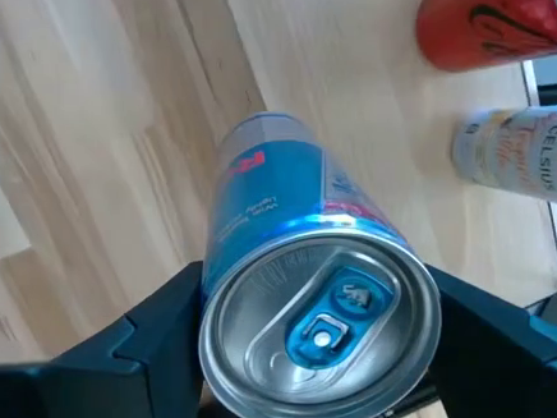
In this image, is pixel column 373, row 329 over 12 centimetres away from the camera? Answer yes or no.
no
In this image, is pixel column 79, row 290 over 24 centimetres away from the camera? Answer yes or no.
yes
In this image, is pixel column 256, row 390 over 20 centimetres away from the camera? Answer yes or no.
no
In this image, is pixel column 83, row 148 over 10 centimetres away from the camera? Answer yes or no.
yes
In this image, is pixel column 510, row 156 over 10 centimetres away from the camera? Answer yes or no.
yes
